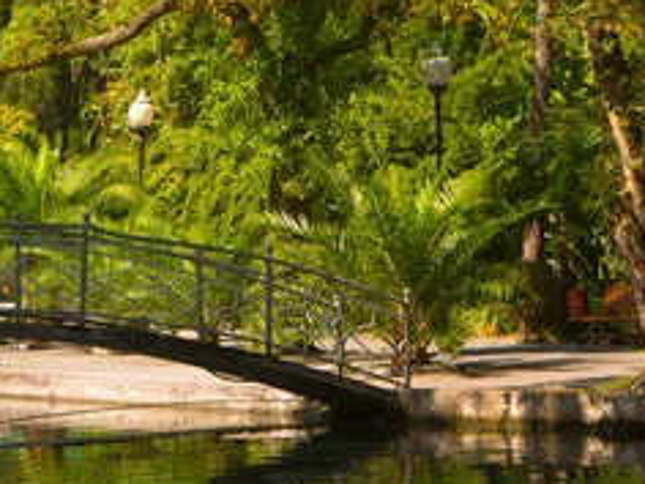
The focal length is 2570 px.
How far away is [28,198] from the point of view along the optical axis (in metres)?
35.4

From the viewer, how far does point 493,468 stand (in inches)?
896

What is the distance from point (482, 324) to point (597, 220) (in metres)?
1.94

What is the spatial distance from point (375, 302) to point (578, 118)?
13.6ft

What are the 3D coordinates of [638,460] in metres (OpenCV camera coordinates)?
(2.76, 1.92, 22.65)

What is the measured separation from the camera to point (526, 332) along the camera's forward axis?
34407 millimetres

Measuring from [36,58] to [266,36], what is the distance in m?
4.80

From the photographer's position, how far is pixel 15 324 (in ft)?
78.9

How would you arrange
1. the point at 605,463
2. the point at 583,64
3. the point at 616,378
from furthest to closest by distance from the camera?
the point at 583,64 → the point at 616,378 → the point at 605,463

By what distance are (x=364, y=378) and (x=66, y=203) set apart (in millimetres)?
8530

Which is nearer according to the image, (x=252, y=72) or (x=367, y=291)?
(x=367, y=291)

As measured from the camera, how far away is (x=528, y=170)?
3345 centimetres

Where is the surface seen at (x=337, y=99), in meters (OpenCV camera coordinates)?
(0.21, -2.01, 36.42)

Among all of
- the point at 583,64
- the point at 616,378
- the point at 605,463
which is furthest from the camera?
the point at 583,64

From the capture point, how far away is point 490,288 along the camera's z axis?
96.0 ft

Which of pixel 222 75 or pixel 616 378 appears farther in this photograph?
pixel 222 75

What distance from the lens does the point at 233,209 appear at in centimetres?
3623

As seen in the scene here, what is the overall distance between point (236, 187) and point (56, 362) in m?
4.41

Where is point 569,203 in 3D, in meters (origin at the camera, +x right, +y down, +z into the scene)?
(3.21, -0.50, 33.69)

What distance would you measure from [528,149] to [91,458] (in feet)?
27.7

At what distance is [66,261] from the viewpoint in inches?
1231

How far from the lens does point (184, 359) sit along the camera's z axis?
25772 mm

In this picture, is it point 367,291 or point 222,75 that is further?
point 222,75
